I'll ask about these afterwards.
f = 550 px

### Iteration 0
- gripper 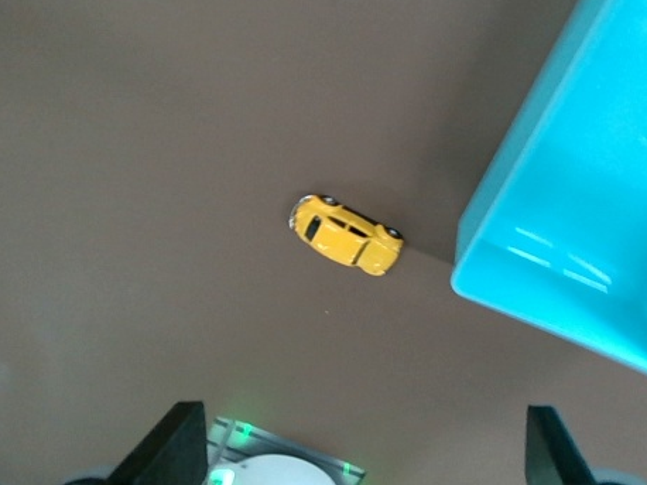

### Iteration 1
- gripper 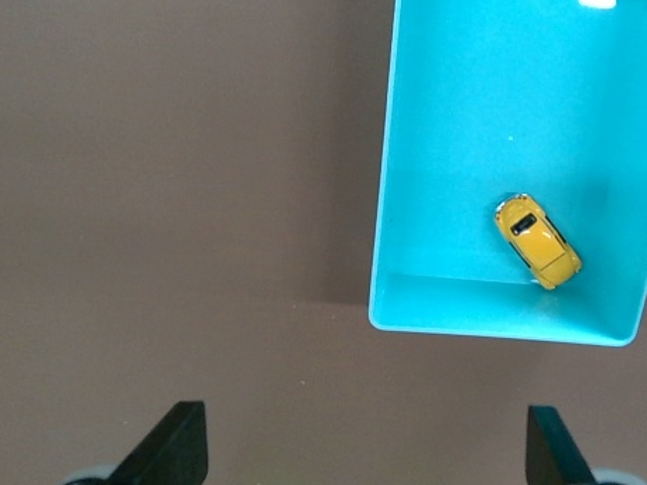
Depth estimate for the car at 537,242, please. about 53.2 centimeters
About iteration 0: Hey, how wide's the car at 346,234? about 4.9 centimeters
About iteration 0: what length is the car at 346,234 about 11.0 centimeters
